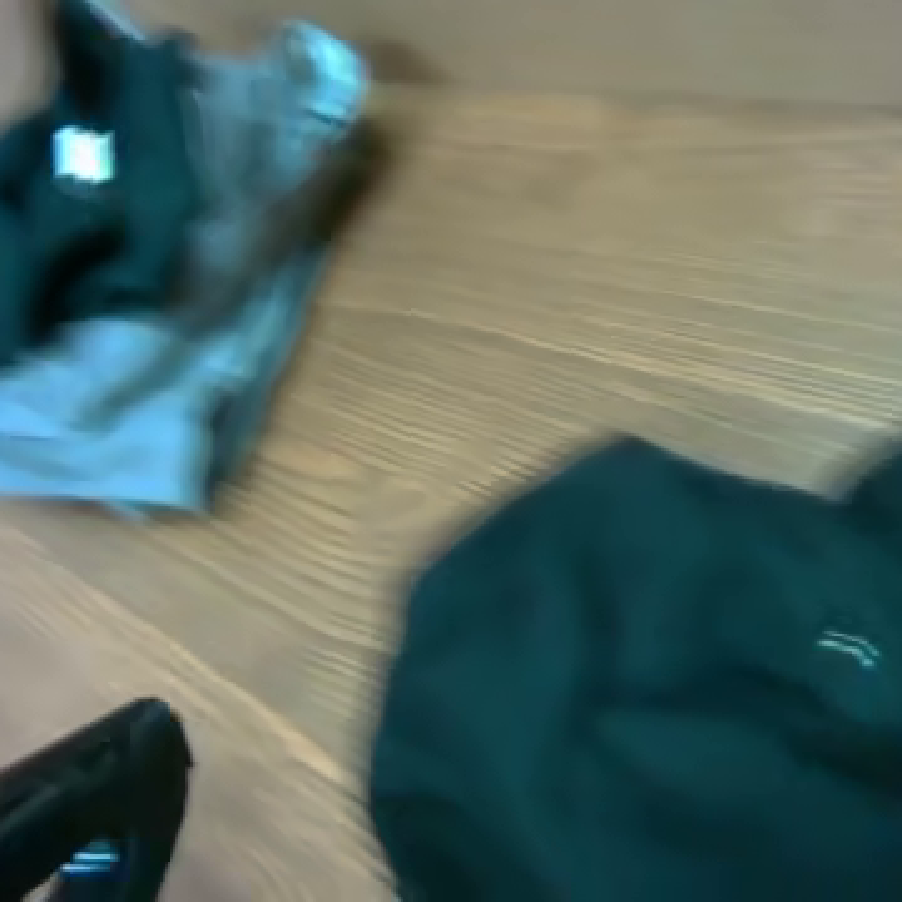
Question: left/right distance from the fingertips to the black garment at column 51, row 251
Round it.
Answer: My estimate is 26 cm to the left.

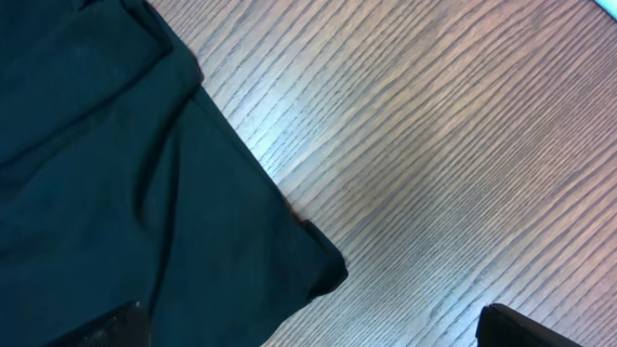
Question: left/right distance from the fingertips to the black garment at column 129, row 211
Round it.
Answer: My estimate is 15 cm to the left.

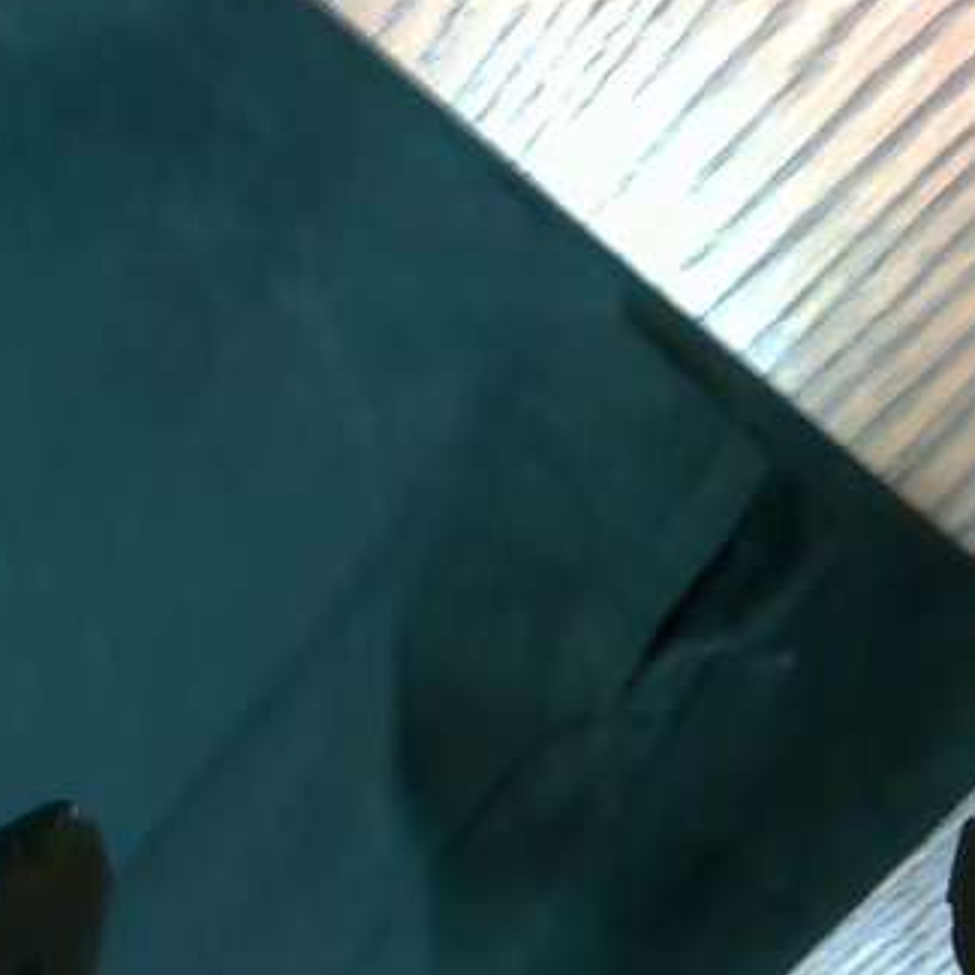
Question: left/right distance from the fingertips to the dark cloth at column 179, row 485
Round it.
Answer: My estimate is 7 cm to the left.

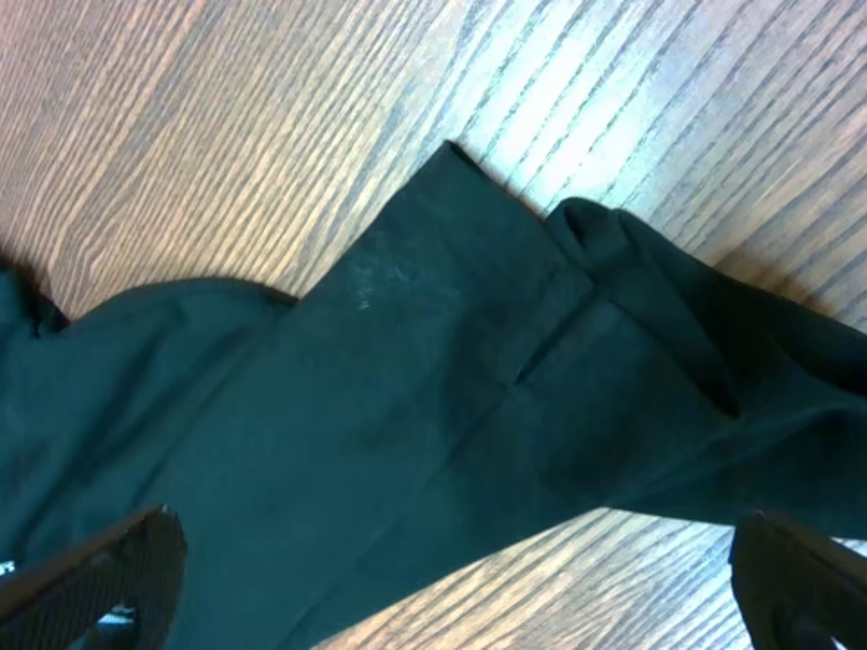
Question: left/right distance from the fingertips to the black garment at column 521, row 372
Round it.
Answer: My estimate is 2 cm to the right.

